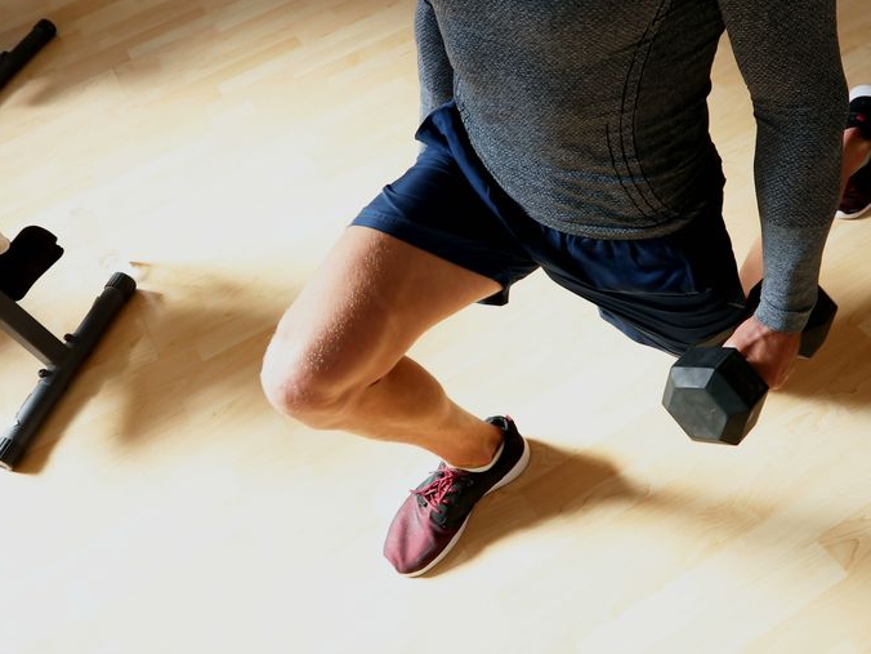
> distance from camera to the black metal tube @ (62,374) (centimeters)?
174.9
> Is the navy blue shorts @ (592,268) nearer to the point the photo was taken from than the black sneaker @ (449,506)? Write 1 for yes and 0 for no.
1
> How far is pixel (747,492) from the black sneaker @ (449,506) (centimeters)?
42.8
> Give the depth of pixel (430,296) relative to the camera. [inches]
45.4
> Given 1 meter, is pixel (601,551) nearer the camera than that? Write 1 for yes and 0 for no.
0
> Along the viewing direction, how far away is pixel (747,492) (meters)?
1.382
